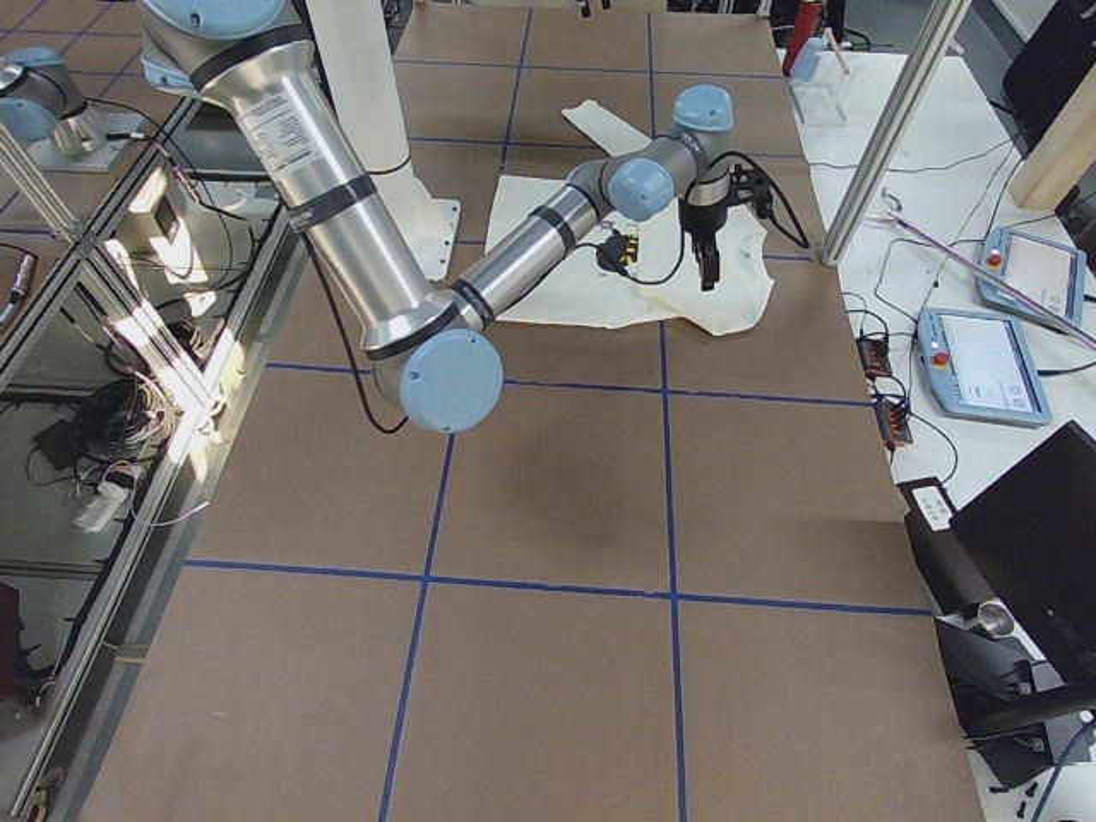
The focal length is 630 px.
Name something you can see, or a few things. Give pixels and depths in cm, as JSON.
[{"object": "aluminium frame post", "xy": [939, 33], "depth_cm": 101.6}, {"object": "red bottle", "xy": [804, 29], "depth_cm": 198.7}, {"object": "black laptop", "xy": [1033, 531], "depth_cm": 86.3}, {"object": "wooden dowel stick", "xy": [839, 57], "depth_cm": 187.2}, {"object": "silver metal cylinder", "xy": [995, 619], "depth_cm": 106.1}, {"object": "white power strip", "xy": [108, 497], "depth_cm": 184.0}]
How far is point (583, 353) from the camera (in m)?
1.30
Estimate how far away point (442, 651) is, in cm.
95.9
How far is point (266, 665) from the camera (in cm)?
94.8
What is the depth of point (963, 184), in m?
1.79
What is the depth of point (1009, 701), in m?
0.98
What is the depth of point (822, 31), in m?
1.95
